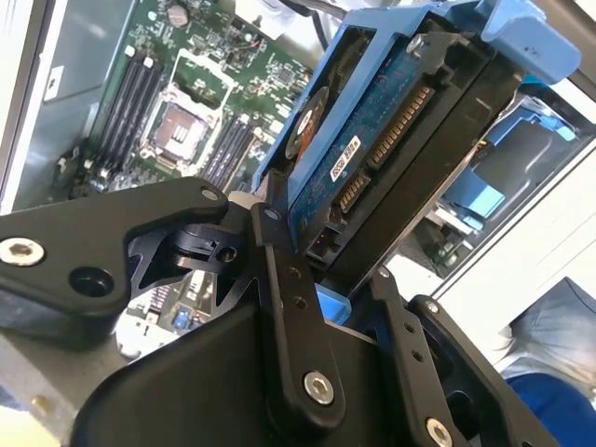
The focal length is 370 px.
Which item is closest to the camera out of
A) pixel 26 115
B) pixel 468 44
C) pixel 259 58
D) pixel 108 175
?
pixel 468 44

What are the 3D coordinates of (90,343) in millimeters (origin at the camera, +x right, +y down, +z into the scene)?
(-37, 22, 65)

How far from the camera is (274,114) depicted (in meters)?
0.437

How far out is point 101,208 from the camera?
0.273 feet

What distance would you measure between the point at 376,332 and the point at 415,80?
6.9 centimetres

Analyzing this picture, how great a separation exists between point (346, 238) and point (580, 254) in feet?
2.068

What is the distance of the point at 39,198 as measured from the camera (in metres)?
0.408

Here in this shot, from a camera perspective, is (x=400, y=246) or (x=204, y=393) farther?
(x=400, y=246)

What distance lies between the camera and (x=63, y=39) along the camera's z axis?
0.943 feet

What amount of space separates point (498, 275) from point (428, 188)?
22.47 inches

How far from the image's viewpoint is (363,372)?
85 mm

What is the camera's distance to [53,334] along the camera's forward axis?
62 mm

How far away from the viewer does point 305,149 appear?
0.526ft

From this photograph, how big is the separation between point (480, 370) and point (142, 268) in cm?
9.3

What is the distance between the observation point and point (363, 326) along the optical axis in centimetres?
11.0

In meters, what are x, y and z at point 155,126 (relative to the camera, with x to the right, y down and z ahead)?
(-0.171, -0.115, 0.444)

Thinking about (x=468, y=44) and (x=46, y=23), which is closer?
(x=468, y=44)

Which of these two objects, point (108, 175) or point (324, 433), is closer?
point (324, 433)

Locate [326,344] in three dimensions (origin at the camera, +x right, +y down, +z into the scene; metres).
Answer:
(0.006, 0.026, 0.077)

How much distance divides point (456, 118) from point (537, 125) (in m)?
0.335

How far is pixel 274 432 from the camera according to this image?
6.3 centimetres

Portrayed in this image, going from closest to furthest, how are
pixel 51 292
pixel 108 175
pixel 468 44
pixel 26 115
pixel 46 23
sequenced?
pixel 51 292 < pixel 468 44 < pixel 46 23 < pixel 26 115 < pixel 108 175

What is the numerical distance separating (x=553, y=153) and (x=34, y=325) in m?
0.395
